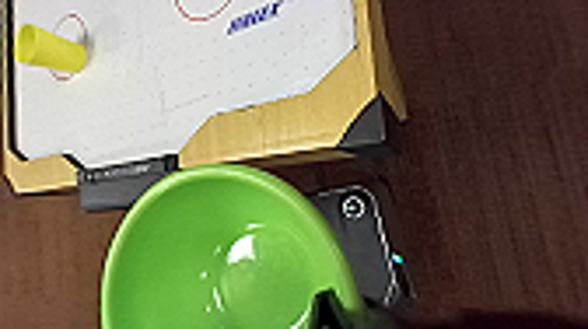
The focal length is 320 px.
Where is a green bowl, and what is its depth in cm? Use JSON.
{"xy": [229, 264], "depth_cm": 18.3}
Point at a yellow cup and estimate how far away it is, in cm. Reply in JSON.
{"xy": [50, 47], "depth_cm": 52.7}
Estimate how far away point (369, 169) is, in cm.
108.9
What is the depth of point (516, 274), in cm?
88.6
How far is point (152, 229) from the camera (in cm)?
16.4
